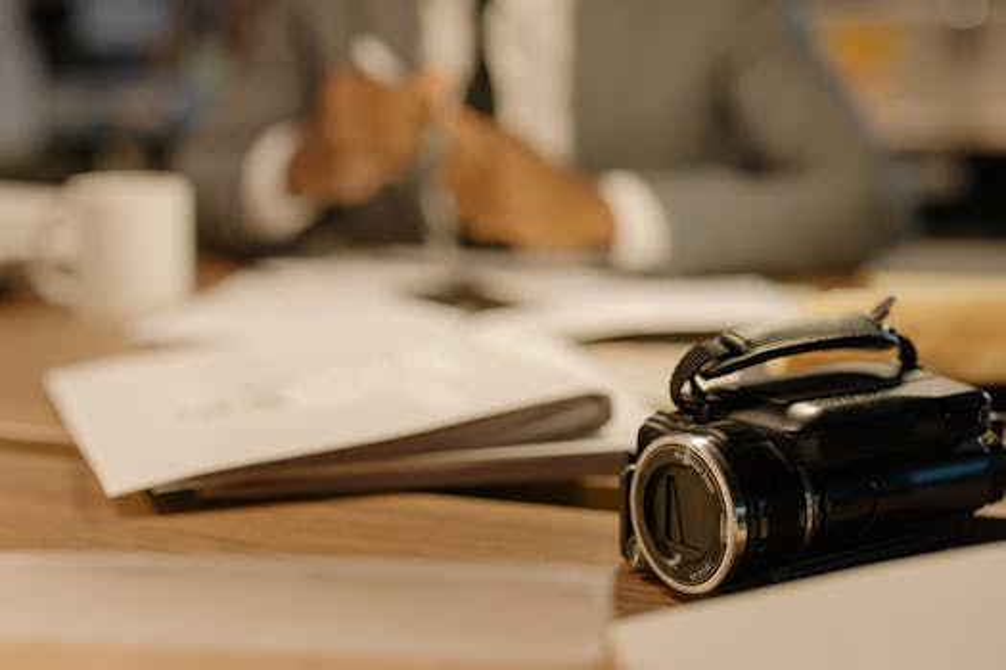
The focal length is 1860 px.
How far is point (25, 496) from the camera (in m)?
0.708
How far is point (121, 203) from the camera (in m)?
1.067
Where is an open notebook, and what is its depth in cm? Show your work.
Location: (345, 414)
Opposite edges: (64, 420), (639, 408)
Apparent span = sqrt((639 - 64)**2 + (420 - 408)**2) = 575 px
Real span ~ 23.5 cm
Depth = focal length * real span / apparent span = 1860 * 23.5 / 575 = 76.0 cm
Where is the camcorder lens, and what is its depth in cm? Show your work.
Location: (715, 510)
Opposite edges: (631, 513), (813, 506)
Apparent span = sqrt((813 - 631)**2 + (513 - 506)**2) = 182 px
Real span ~ 5.9 cm
Depth = focal length * real span / apparent span = 1860 * 5.9 / 182 = 60.3 cm
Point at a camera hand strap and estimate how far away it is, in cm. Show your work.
Location: (784, 345)
Opposite edges: (671, 376), (891, 328)
Apparent span = sqrt((891 - 671)**2 + (376 - 328)**2) = 225 px
Real span ~ 7.6 cm
Depth = focal length * real span / apparent span = 1860 * 7.6 / 225 = 62.8 cm
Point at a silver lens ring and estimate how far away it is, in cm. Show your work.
Location: (715, 487)
Opposite edges: (677, 433), (706, 592)
Apparent span = sqrt((706 - 677)**2 + (592 - 433)**2) = 162 px
Real span ~ 5.2 cm
Depth = focal length * real span / apparent span = 1860 * 5.2 / 162 = 59.7 cm
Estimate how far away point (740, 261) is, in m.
1.369
